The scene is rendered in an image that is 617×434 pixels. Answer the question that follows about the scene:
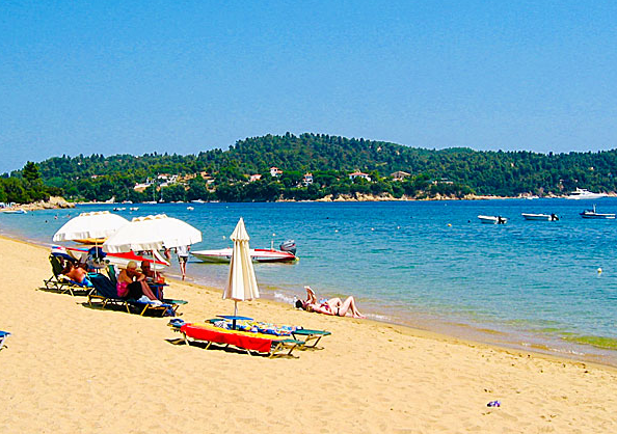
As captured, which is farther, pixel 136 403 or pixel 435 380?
pixel 435 380

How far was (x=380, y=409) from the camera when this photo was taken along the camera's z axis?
6906 mm

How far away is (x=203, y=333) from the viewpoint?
31.6ft

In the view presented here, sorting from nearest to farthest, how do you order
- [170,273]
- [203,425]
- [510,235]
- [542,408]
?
[203,425] < [542,408] < [170,273] < [510,235]

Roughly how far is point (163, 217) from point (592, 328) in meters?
9.69

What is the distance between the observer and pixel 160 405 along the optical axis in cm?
666

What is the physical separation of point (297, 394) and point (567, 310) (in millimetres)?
11432

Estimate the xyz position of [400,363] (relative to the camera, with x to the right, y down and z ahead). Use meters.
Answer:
(1.33, 2.13, 9.39)

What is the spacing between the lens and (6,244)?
3353cm

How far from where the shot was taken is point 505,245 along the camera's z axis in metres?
39.9

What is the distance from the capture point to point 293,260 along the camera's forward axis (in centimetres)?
2869

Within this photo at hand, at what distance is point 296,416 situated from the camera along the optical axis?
653cm

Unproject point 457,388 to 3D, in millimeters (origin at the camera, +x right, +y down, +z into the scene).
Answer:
(1835, 2125, 8031)

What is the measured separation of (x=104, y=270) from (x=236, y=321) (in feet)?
32.0

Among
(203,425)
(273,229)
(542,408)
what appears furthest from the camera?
(273,229)

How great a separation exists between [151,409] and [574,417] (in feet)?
14.8

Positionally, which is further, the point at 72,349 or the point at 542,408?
the point at 72,349

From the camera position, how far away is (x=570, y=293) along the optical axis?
19807mm

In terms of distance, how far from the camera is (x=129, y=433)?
578cm

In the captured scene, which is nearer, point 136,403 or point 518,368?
point 136,403

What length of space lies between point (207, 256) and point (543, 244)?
22.4 metres

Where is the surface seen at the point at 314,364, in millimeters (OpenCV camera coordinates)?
(76, 2066, 8972)

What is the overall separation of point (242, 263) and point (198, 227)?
2104 inches
